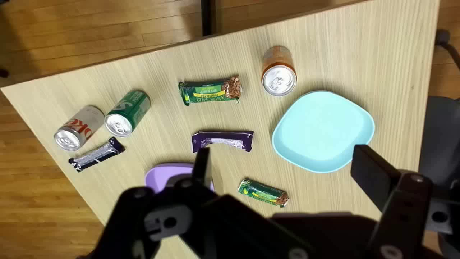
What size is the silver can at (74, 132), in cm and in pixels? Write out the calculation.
Real span: about 11.1 cm
Edge pixels: (60, 147), (98, 109)
Span in the image = sqrt((98 - 60)^2 + (147 - 109)^2) = 54 px
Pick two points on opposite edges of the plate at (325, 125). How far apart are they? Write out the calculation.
Real span: about 18.1 cm
Edge pixels: (300, 167), (346, 98)
Span in the image = sqrt((346 - 300)^2 + (167 - 98)^2) = 83 px
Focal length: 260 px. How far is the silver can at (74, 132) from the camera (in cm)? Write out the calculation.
Distance from the camera = focal length * real span / span in the image = 260 * 11.1 / 54 = 53.4 cm
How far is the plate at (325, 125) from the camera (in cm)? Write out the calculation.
Distance from the camera = focal length * real span / span in the image = 260 * 18.1 / 83 = 56.7 cm
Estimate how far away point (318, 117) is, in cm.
56.2
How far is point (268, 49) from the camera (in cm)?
49.5
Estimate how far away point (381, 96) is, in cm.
52.3
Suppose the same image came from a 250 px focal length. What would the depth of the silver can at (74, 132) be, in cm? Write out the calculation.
Distance from the camera = focal length * real span / span in the image = 250 * 11.1 / 54 = 51.4 cm
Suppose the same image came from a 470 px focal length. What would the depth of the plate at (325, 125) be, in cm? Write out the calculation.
Distance from the camera = focal length * real span / span in the image = 470 * 18.1 / 83 = 102.5 cm
